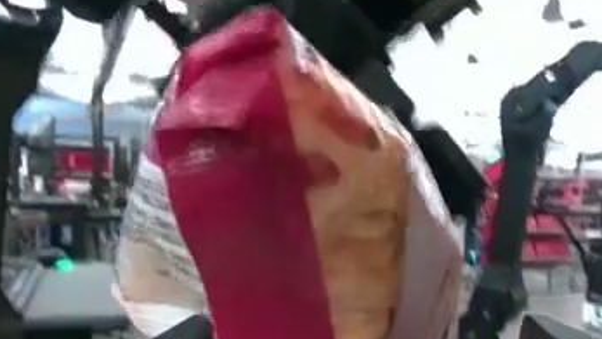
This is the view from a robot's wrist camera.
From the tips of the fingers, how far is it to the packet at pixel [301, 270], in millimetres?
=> 29
